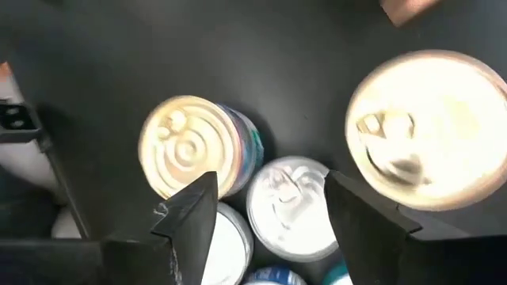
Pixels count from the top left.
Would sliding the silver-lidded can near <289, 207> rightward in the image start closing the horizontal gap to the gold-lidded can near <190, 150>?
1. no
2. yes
1
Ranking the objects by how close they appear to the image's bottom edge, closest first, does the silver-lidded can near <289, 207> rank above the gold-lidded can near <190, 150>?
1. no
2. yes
2
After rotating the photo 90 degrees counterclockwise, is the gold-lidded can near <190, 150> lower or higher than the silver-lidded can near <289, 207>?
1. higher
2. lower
2
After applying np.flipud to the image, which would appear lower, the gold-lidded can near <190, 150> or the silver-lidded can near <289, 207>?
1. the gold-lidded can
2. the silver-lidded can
1
